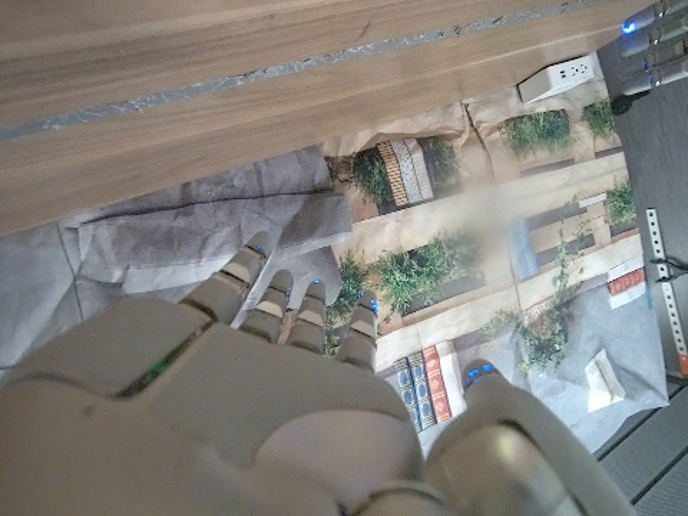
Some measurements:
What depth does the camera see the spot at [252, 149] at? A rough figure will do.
19 in
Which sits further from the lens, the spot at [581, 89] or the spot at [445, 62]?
The spot at [581, 89]
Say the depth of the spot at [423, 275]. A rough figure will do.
25 in
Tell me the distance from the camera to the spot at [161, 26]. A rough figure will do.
8 in
